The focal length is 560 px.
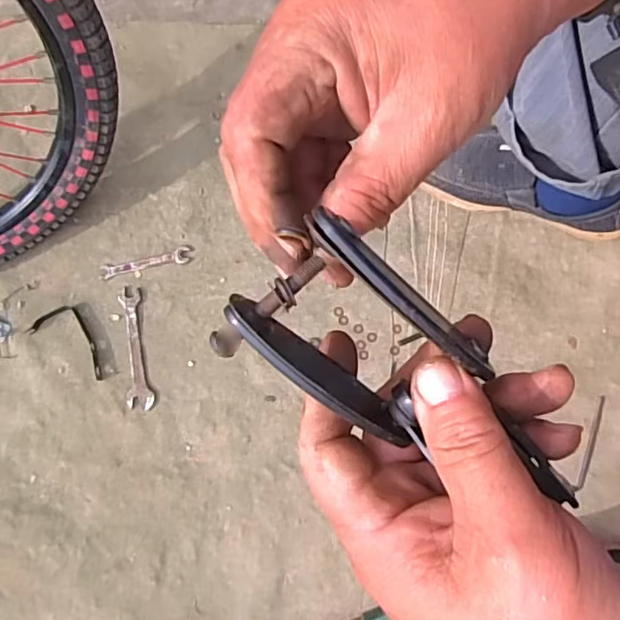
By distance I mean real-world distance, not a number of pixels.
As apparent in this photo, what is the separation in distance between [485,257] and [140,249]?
428mm

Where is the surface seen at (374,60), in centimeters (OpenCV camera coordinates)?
(2.0, -7.9, 17.9)

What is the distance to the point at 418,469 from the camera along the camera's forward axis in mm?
208

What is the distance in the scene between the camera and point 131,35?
770mm

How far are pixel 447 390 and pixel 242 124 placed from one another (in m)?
0.108

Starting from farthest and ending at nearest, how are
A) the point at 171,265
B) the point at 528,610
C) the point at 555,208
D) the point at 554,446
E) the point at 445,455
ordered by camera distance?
the point at 171,265 → the point at 555,208 → the point at 554,446 → the point at 445,455 → the point at 528,610

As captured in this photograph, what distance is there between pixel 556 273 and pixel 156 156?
0.528m

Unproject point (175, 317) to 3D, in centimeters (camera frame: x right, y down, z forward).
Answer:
(-16.5, 1.0, 68.8)

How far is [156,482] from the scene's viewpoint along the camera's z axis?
65.2cm

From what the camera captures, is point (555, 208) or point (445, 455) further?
point (555, 208)

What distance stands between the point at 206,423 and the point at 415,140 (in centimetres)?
54.1

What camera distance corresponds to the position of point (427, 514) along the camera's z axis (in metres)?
0.183

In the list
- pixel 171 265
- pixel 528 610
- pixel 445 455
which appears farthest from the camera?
pixel 171 265

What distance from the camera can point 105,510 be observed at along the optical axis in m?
0.645

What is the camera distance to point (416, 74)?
181mm

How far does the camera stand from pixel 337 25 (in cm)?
17.6

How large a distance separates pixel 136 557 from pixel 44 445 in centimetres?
17.1

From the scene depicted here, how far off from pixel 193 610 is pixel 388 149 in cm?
59.6

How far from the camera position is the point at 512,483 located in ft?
0.538

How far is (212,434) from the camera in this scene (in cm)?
66.6

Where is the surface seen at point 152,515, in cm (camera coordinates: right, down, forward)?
(-18.1, 23.6, 64.2)

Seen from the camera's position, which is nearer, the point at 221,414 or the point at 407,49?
the point at 407,49

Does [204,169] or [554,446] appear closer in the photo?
[554,446]
